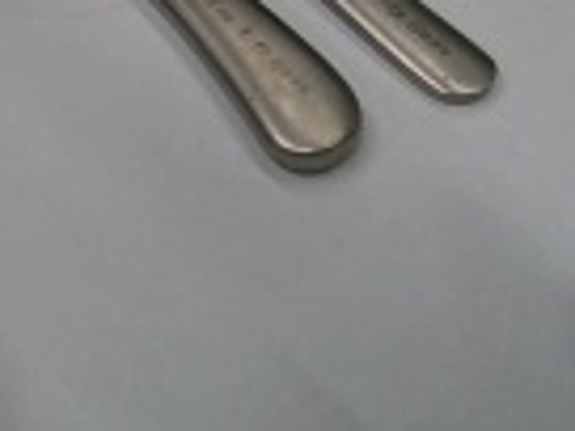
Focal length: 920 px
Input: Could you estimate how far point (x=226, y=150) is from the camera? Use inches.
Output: Roughly 6.2 inches
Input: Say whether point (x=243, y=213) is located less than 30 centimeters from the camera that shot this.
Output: Yes
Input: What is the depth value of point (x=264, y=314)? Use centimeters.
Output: Roughly 14.1 centimeters
